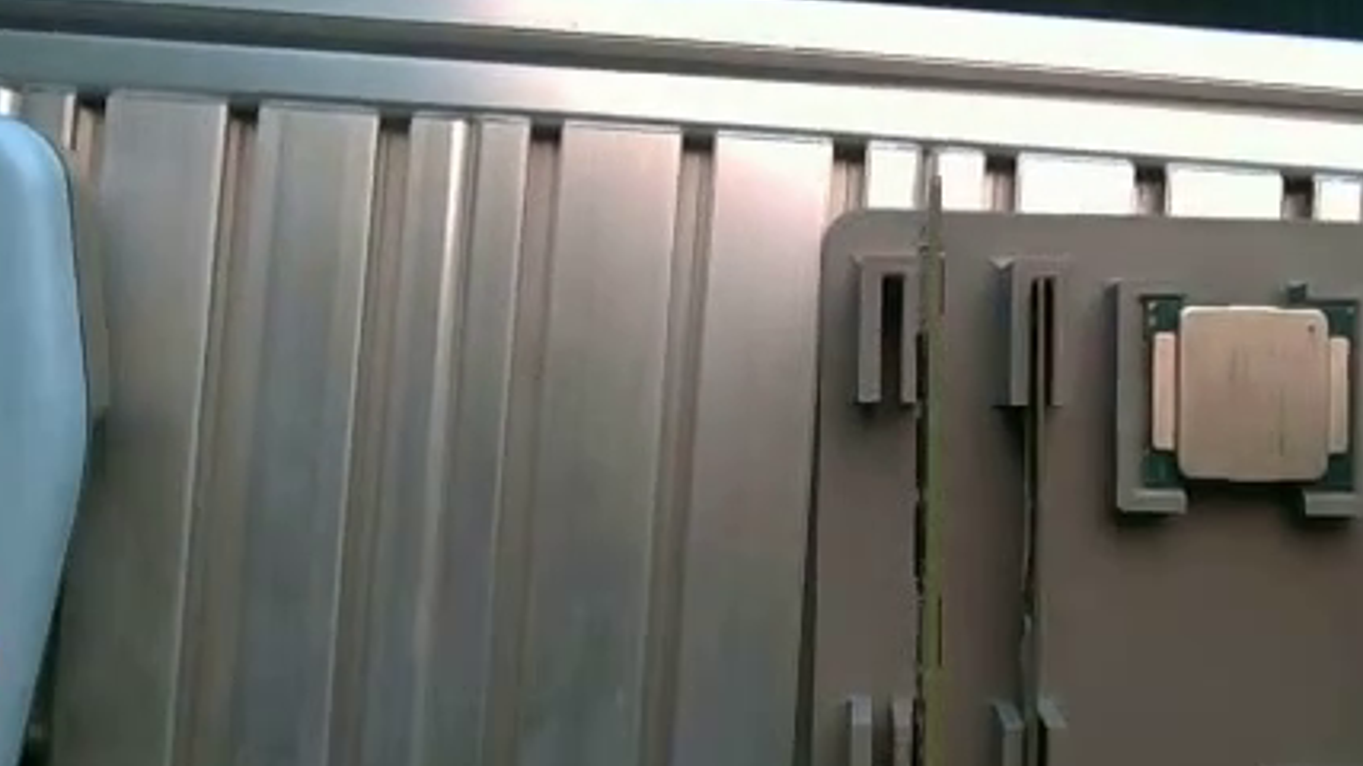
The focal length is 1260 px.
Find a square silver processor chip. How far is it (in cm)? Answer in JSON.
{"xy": [1259, 410], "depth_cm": 30.7}
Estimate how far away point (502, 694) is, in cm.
32.2
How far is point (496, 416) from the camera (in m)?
0.326
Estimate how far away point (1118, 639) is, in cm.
31.6
